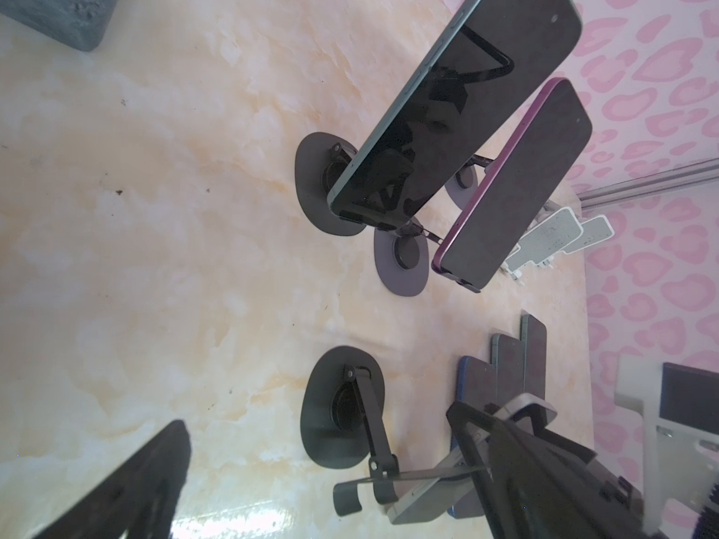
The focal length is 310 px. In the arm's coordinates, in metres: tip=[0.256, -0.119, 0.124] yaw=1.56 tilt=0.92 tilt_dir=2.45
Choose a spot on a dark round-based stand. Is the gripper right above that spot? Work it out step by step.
Dark round-based stand: pixel (333, 430)
Where the gripper would land: (207, 386)
Error right in the image ≈ 0.093 m
Error up in the image ≈ -0.038 m
Image right, in the arm's axes = (cos(yaw), sin(yaw)) = (cos(1.56), sin(1.56)) = (0.011, 1.000)
Image up, in the arm's axes = (-sin(yaw), cos(yaw)) = (-1.000, 0.011)
Move = error right × image right + error up × image up = 0.093 × (0.011, 1.000) + (-0.038) × (-1.000, 0.011) = (0.039, 0.093) m
Target = tip + move = (0.256, -0.119) + (0.039, 0.093) = (0.295, -0.026) m
Distance to move = √(0.039² + 0.093²) = 0.101 m
Lined up (within 0.02 m)? 0.101 ≥ 0.02, so no
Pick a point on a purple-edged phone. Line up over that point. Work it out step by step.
Purple-edged phone: pixel (545, 144)
Where the gripper would land: (207, 386)
Error right in the image ≈ 0.182 m
Error up in the image ≈ 0.153 m
Image right, in the arm's axes = (cos(yaw), sin(yaw)) = (cos(1.56), sin(1.56)) = (0.011, 1.000)
Image up, in the arm's axes = (-sin(yaw), cos(yaw)) = (-1.000, 0.011)
Move = error right × image right + error up × image up = 0.182 × (0.011, 1.000) + 0.153 × (-1.000, 0.011) = (-0.151, 0.184) m
Target = tip + move = (0.256, -0.119) + (-0.151, 0.184) = (0.105, 0.065) m
Distance to move = √((-0.151)² + 0.184²) = 0.238 m
Lined up before the move (within 0.02 m)? 0.238 ≥ 0.02, so no
